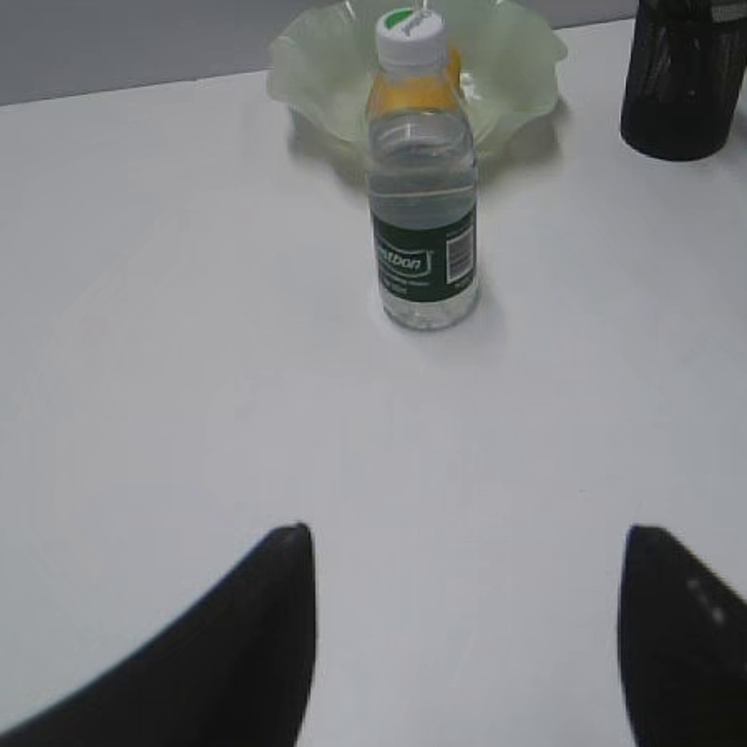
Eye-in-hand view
Looking at the image, how far left or right of the fingertips is the bottle near (422, 150)?
Answer: Left by 1.6 centimetres.
Homework: in the wrist camera image, how far above or below the gripper axis is the bottle near (422, 150)?
Answer: Up by 2.9 centimetres.
Would the hand remain short of the bottle near (422, 150) following a 18 centimetres forward move along its axis? Answer yes or no.
Answer: Yes.
